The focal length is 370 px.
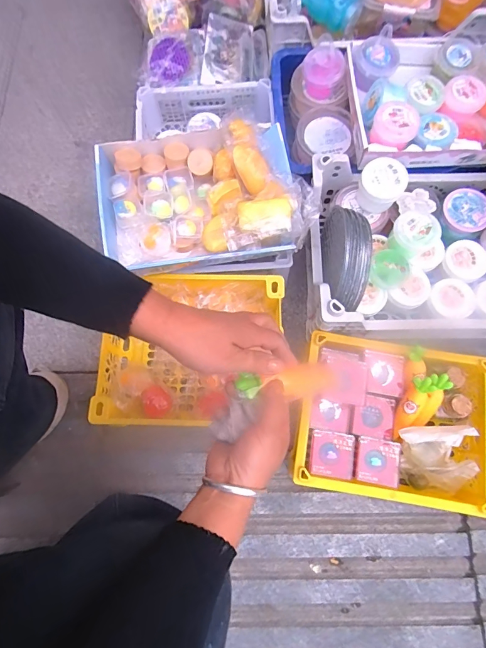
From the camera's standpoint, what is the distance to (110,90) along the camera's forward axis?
86.4 centimetres

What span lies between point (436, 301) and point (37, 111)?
938 mm

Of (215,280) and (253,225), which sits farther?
(215,280)

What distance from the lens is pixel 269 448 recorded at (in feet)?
1.11

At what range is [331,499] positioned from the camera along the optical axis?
606 mm

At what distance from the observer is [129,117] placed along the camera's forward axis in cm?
80.5

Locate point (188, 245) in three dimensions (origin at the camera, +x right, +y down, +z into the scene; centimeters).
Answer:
(-8.8, -12.7, 60.2)

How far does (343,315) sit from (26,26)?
3.433ft

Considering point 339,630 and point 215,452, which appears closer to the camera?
point 215,452

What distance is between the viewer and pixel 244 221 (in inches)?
21.23

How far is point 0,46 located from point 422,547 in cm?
137.9

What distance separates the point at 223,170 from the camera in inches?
24.51

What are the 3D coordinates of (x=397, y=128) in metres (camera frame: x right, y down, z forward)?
(0.234, -0.296, 0.562)

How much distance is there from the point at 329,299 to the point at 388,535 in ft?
1.29

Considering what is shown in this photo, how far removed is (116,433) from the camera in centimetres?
65.1

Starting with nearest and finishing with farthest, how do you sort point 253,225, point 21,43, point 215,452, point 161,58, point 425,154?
point 215,452, point 253,225, point 425,154, point 161,58, point 21,43

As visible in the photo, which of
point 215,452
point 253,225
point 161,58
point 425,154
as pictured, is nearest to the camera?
point 215,452

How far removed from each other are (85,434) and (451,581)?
0.63 m

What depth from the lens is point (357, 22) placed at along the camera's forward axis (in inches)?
28.48

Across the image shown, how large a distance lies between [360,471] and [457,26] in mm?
815

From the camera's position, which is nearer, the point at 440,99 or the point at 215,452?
the point at 215,452

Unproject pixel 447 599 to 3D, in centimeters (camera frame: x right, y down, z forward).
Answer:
(31.1, 41.8, 56.6)

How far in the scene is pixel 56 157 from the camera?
796 mm
